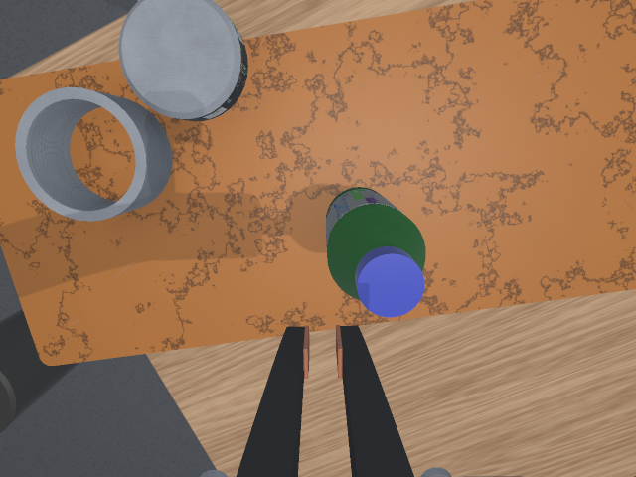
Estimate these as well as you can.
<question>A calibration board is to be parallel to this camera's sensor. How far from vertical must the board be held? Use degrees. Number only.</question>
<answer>77</answer>
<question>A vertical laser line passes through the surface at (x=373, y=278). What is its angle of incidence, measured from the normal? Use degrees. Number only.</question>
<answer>0</answer>
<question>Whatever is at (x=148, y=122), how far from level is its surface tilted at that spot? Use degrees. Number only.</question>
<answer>90</answer>
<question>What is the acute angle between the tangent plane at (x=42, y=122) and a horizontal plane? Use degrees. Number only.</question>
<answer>90</answer>
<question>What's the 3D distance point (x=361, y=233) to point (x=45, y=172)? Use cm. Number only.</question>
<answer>24.3</answer>
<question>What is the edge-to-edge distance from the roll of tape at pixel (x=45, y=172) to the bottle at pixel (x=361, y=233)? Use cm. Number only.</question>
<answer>13.2</answer>
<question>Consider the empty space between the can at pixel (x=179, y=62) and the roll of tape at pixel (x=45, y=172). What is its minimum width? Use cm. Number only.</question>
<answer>0.9</answer>
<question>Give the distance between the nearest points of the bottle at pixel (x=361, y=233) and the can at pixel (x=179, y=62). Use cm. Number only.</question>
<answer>10.7</answer>
